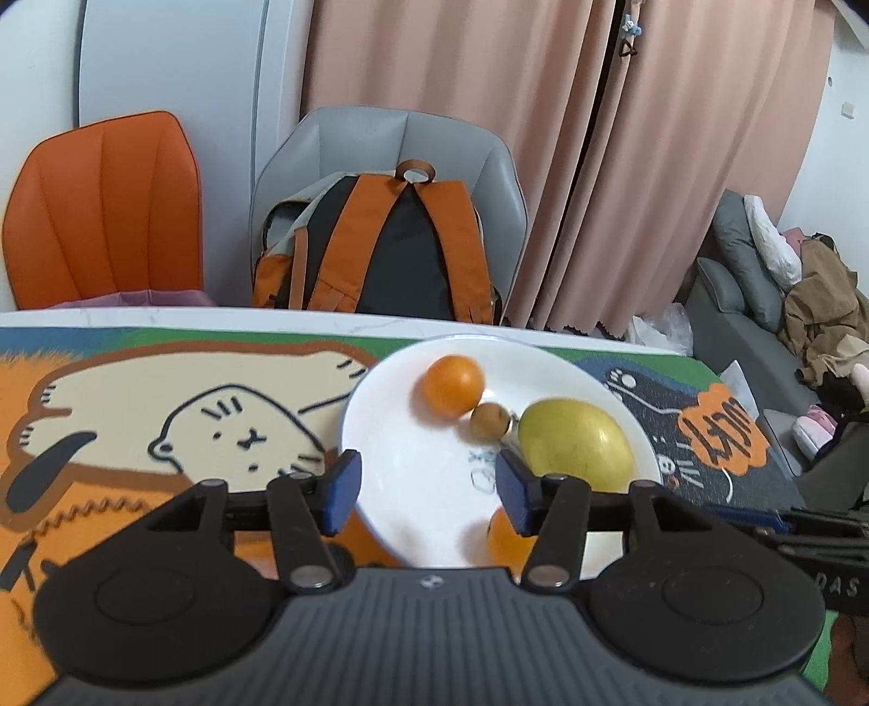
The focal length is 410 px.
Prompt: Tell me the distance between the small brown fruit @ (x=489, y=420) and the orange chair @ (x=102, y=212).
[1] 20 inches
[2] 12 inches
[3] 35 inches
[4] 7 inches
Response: [3] 35 inches

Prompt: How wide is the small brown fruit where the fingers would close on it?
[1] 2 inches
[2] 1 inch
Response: [2] 1 inch

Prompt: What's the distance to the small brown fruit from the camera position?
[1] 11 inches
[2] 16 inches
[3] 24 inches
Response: [1] 11 inches

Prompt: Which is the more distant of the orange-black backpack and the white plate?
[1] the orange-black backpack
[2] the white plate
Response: [1] the orange-black backpack

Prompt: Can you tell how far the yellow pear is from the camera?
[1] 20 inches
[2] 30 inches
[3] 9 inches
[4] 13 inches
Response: [3] 9 inches

